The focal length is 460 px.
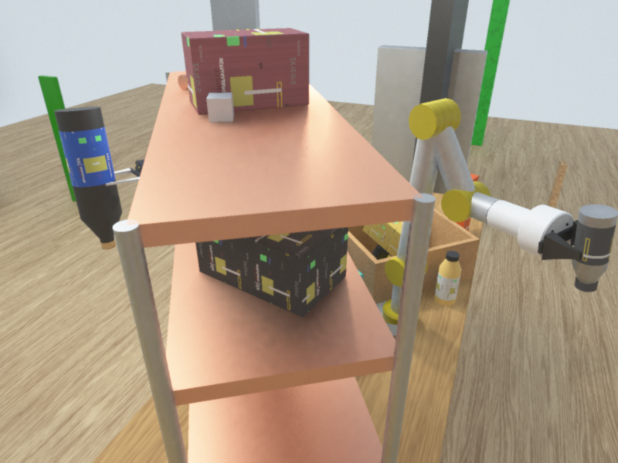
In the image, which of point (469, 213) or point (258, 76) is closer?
point (258, 76)

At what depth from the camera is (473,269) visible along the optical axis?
1210 millimetres

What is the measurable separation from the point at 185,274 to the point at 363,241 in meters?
0.84

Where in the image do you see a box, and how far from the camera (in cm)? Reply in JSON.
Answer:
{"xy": [248, 67], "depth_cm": 48.0}

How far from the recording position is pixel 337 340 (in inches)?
15.31

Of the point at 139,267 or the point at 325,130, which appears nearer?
the point at 139,267

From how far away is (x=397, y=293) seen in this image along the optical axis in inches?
40.10

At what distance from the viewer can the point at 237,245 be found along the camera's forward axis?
42.4 centimetres

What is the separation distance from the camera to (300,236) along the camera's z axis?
0.41 m

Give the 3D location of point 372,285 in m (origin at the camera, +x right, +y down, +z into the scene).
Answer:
(0.152, 0.130, 1.101)

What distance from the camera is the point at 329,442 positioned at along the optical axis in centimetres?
46.2

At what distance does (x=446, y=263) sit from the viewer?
108.8 cm

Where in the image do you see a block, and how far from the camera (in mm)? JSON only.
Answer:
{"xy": [220, 107], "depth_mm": 455}

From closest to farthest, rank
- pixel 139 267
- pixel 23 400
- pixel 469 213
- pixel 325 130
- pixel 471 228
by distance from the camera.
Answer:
pixel 139 267 → pixel 325 130 → pixel 469 213 → pixel 471 228 → pixel 23 400

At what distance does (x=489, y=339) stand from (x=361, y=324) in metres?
1.83

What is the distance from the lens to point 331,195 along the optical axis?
309mm

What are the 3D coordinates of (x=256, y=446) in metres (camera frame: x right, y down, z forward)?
(-0.052, 0.214, 0.459)

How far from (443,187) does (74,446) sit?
7.094ft

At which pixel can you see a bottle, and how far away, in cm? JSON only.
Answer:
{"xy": [448, 279], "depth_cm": 109.0}

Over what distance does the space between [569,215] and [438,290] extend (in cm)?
45.3
